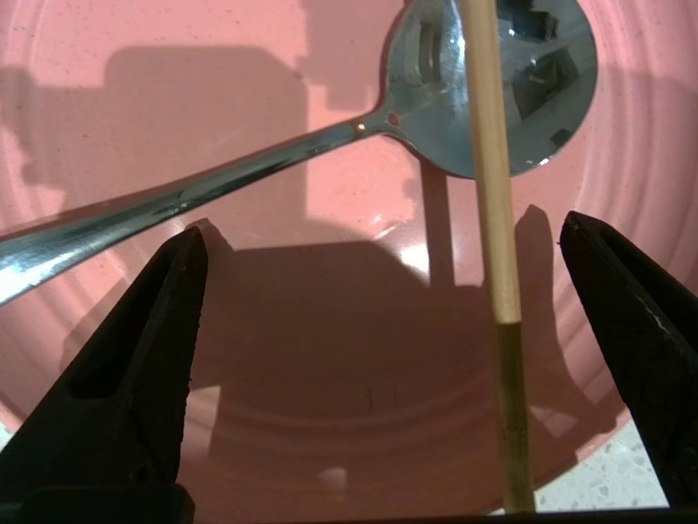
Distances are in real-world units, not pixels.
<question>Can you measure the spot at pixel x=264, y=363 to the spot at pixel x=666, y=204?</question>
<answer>About 0.113 m</answer>
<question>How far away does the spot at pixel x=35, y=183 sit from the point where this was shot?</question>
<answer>About 0.114 m</answer>
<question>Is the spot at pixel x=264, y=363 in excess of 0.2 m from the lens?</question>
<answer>Nope</answer>
